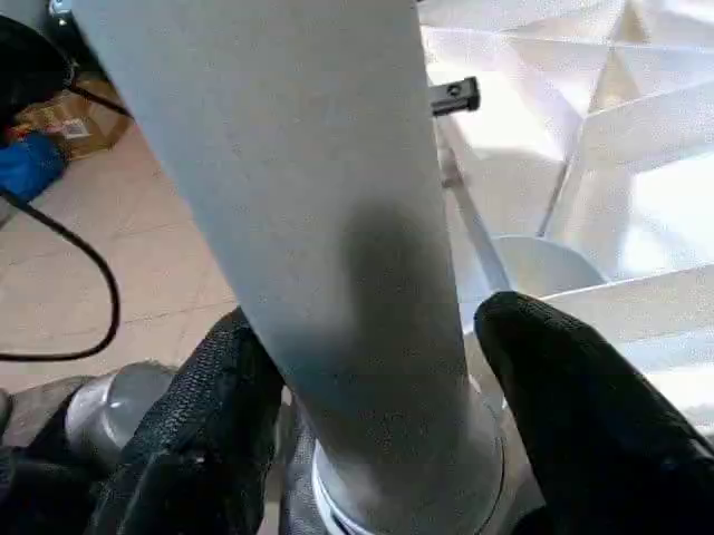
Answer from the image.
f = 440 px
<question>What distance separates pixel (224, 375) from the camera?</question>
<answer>Maybe 7.6 cm.</answer>
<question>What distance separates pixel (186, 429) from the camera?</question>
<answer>Maybe 6.6 cm.</answer>
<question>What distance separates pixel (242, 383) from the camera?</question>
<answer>Maybe 7.6 cm.</answer>
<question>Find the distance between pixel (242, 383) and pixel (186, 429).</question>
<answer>It comes to 1.3 cm.</answer>
